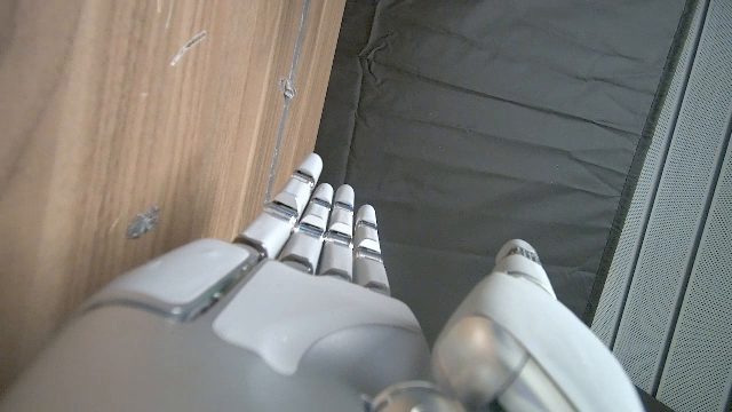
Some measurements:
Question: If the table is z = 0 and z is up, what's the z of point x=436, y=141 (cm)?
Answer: around 29.0 centimeters

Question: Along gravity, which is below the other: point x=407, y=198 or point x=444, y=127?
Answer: point x=407, y=198

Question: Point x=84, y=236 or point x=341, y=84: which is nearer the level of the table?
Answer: point x=84, y=236

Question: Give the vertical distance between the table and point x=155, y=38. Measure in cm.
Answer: around 0.0 centimeters

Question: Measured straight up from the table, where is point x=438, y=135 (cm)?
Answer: around 29.3 centimeters

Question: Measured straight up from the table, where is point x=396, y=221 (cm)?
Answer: around 23.9 centimeters

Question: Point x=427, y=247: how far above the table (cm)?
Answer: around 33.7 centimeters

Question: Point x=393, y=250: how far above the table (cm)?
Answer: around 24.9 centimeters

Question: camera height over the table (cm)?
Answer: around 11.9 centimeters

